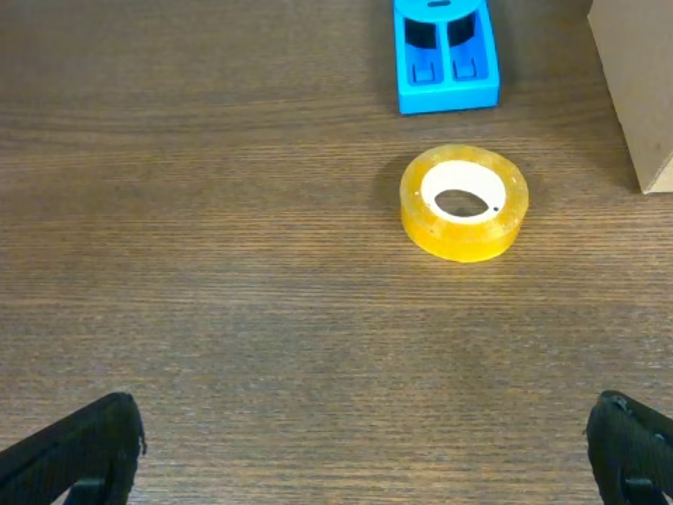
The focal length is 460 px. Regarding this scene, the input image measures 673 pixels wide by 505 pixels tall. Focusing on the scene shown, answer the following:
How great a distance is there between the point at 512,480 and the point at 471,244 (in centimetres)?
9.2

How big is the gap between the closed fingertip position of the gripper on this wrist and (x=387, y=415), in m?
0.090

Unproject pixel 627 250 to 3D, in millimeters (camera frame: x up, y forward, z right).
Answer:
(1, 193, 130)

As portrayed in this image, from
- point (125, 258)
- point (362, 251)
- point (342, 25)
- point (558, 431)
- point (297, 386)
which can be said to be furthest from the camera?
point (342, 25)

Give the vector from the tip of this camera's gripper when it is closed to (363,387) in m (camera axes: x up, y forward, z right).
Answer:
(-0.021, 0.090, 0.005)

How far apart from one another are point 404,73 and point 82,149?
0.194 metres

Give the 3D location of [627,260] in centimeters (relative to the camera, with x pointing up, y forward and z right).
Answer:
(-0.3, 19.1, 12.8)

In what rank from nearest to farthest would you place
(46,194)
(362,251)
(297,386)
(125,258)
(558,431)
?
(558,431)
(297,386)
(362,251)
(125,258)
(46,194)

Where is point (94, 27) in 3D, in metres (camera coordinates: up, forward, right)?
(0.162, 0.340, -0.174)

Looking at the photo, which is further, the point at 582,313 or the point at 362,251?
the point at 362,251

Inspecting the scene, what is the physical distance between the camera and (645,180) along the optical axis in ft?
0.649

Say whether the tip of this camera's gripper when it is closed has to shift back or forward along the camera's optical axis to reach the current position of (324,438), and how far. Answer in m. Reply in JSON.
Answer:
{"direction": "forward", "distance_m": 0.084}

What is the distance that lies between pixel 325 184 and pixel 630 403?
179mm

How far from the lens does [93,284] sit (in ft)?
0.762

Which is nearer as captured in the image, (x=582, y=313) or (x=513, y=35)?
(x=582, y=313)

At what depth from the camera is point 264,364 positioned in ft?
0.648

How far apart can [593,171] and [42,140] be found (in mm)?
315

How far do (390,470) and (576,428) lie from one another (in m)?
0.072

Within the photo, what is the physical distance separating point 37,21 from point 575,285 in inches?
16.17

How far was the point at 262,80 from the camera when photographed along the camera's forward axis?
11.16 inches

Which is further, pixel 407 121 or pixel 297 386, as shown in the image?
pixel 407 121

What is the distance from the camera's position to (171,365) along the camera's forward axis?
0.205m

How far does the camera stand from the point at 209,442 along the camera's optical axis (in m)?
0.186

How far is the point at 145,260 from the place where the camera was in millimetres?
234

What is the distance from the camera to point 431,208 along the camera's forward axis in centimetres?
19.9

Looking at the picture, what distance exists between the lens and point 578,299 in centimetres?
18.6

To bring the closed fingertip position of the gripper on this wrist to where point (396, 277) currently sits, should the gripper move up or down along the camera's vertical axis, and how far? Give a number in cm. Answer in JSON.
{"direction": "up", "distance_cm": 2.3}
